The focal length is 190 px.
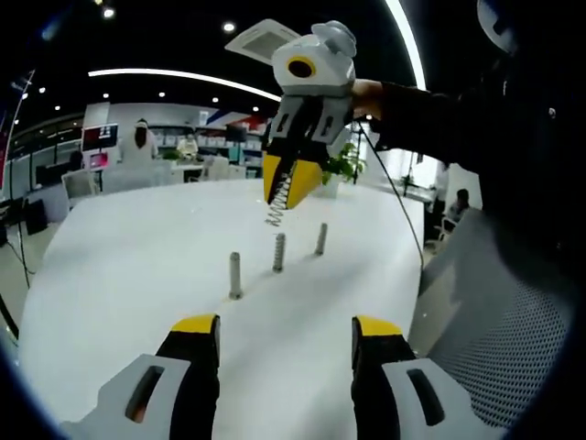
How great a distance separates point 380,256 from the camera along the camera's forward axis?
0.37 metres

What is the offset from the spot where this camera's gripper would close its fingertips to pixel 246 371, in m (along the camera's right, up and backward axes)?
(-0.040, -0.062, -0.011)

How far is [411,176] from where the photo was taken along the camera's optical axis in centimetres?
287.3

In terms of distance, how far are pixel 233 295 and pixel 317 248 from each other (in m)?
0.19

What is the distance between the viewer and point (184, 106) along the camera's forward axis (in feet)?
12.73

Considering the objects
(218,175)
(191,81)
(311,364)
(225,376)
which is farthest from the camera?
(191,81)

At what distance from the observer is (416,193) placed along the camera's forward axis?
273.8 cm

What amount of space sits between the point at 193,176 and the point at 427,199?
3886mm

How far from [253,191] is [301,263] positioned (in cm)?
70.0

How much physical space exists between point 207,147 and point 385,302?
5.14 metres

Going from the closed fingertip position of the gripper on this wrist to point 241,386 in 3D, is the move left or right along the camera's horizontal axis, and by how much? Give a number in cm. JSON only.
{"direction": "left", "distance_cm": 4.2}

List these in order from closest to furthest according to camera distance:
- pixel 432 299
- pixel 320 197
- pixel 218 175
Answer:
pixel 432 299 < pixel 320 197 < pixel 218 175

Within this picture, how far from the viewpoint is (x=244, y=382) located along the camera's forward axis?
116mm

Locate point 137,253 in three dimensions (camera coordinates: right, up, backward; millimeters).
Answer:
(-270, -46, -264)

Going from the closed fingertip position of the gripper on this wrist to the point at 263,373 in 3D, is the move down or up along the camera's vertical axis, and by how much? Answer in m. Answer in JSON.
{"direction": "down", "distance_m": 0.064}

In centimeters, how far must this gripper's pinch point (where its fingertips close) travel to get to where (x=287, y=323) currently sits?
8.7

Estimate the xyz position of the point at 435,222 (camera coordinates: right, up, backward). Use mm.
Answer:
(2306, 79, -2451)

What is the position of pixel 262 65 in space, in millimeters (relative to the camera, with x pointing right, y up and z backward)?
(-588, 3407, -3006)

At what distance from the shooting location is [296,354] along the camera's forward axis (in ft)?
0.50

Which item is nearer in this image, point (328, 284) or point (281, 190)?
point (281, 190)

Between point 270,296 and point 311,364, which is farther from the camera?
point 270,296

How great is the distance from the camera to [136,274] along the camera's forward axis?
21.3 centimetres

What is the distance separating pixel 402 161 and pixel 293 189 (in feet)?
15.46

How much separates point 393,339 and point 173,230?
1.447 feet

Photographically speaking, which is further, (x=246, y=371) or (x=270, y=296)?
(x=270, y=296)

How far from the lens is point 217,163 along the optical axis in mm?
2740

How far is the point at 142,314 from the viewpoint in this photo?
0.15 meters
